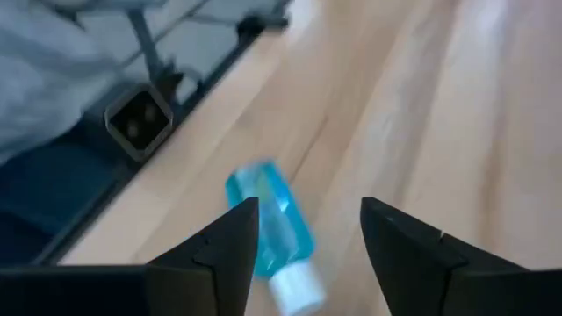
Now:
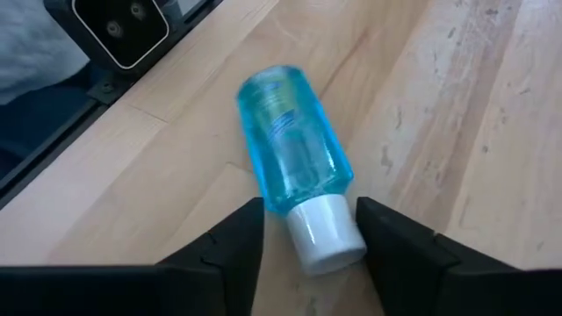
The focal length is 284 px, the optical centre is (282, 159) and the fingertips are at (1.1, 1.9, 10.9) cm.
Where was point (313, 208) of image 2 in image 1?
[287, 274]
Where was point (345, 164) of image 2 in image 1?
[310, 235]
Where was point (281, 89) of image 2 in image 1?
[256, 184]
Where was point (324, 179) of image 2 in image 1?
[293, 252]
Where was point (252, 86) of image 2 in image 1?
[235, 179]
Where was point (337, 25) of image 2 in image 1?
[305, 115]
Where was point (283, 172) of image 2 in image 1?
[265, 247]
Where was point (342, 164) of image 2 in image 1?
[309, 235]
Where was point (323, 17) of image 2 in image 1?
[294, 108]
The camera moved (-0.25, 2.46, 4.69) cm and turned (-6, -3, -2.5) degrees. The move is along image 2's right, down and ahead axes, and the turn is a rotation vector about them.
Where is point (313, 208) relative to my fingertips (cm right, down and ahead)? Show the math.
Match in image 1: (287, 274)
Lens distortion: small
Corrected for the turn = (287, 274) rotated by (6, 3, 2.5) degrees = (297, 241)
Disparity in y = 241 - 208 = 33 px
Pixels from centre = 241 - 159 = 82 px
Depth = (focal length * move down - pixels from centre * move ahead) / disparity = (284 * 2.46 - 82 * 4.69) / 33 = (698.64 - 384.58) / 33 = 314.06 / 33 = 9.5 cm
Right of the camera = (x - centre x) * depth / focal length = (313 - 282) * 9.5 / 284 = 1.0 cm
Down from the camera = (y - centre y) * depth / focal length = (208 - 159) * 9.5 / 284 = 1.6 cm
Offset = (right, down, depth) - fingertips = (1.0, 1.6, 9.5) - (1.1, 1.9, 10.9) = (-0.1, -0.3, -1.4) cm
Between the fingers? yes
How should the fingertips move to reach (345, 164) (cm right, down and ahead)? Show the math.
Match in image 1: (310, 235)
Lens distortion: small
Corrected for the turn = (310, 235) rotated by (6, 3, 2.5) degrees = (322, 206)
Disparity in y = 206 - 164 = 42 px
Pixels from centre = 206 - 159 = 47 px
Depth = (focal length * move down - pixels from centre * move ahead) / disparity = (284 * 2.46 - 47 * 4.69) / 42 = (698.64 - 220.43) / 42 = 478.21 / 42 = 11.4 cm
Right of the camera = (x - centre x) * depth / focal length = (345 - 282) * 11.4 / 284 = 2.5 cm
Down from the camera = (y - centre y) * depth / focal length = (164 - 159) * 11.4 / 284 = 0.2 cm
Offset = (right, down, depth) - fingertips = (2.5, 0.2, 11.4) - (1.1, 1.9, 10.9) = (1.4, -1.7, 0.5) cm
Between the fingers? maybe
